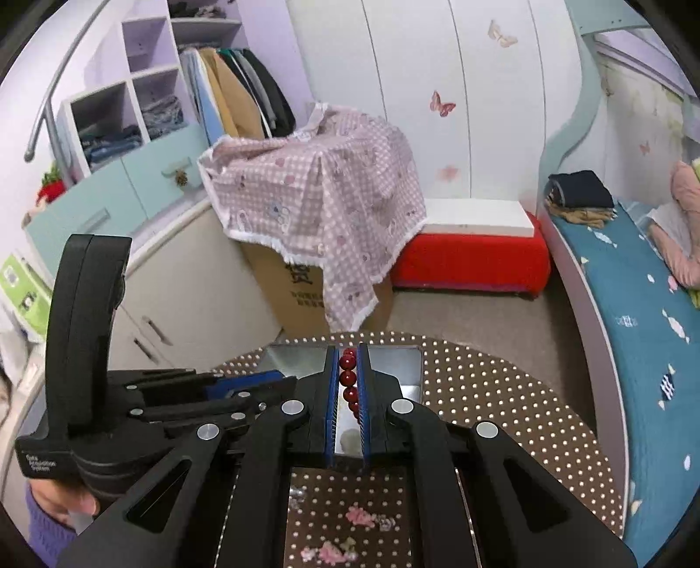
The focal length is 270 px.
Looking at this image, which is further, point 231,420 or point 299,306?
point 299,306

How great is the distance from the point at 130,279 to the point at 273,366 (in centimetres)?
61.7

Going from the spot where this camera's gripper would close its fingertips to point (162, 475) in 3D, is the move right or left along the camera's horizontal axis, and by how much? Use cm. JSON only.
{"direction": "left", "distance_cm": 4.5}

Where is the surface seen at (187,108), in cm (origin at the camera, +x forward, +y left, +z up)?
(73.6, 61.1, 71.0)

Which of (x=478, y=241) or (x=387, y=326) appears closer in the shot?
(x=478, y=241)

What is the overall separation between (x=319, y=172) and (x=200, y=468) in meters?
0.685

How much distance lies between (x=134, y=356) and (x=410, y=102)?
4.813 ft

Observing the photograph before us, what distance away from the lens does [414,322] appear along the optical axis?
122.7 cm

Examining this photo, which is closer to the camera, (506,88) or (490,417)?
(490,417)

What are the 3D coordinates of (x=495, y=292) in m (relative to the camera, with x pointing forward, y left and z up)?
(1.228, -0.764, -0.005)

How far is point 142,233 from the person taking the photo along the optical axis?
678 millimetres

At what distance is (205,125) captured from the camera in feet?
2.558

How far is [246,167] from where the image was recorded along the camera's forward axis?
720 mm

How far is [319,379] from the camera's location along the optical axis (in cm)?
9.5

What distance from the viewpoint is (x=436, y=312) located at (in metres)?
1.234

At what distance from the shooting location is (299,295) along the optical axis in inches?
40.46

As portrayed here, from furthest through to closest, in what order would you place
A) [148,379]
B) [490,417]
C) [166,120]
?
[166,120] > [490,417] > [148,379]

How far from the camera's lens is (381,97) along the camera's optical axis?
3.424 feet

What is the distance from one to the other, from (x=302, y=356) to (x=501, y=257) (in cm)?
108.6

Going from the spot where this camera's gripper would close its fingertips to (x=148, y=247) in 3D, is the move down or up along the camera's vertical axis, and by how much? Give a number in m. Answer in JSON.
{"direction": "up", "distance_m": 0.165}

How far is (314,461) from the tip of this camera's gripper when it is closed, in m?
0.068

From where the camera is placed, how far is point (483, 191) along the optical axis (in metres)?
1.196

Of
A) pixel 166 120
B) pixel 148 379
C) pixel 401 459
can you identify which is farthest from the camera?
pixel 166 120

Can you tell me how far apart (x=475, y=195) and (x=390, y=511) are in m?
1.413

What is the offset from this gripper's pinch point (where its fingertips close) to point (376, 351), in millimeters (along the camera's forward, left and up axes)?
(88, -24, -13)

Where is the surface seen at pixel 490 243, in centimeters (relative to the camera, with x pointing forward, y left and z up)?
(101.0, -60.9, 20.1)

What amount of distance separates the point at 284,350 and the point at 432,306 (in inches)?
44.42
